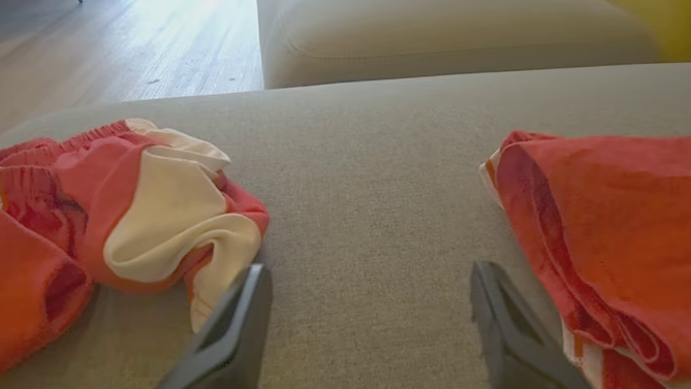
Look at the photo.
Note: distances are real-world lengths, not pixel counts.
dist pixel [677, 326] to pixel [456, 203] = 139 millimetres
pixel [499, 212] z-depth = 281 millimetres
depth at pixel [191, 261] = 219 millimetres
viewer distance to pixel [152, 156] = 230 millimetres
